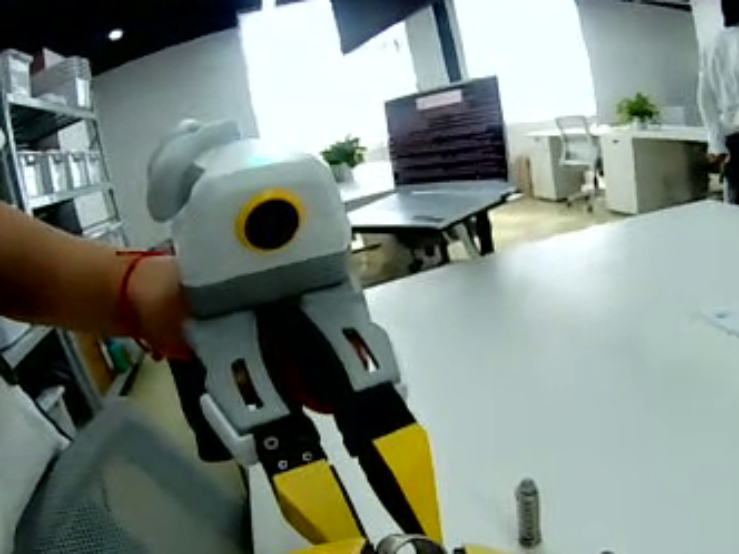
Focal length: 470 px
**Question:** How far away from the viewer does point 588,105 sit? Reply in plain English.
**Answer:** The camera is 4.54 m from point 588,105.

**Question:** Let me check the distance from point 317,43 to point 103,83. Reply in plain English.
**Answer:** Straight line: 2.04 m.

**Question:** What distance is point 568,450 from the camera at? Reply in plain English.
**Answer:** Around 0.36 m.

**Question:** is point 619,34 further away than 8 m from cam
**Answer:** no

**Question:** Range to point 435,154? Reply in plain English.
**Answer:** It's about 1.05 m away.

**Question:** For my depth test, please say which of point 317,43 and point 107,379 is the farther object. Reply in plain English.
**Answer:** It's point 317,43.

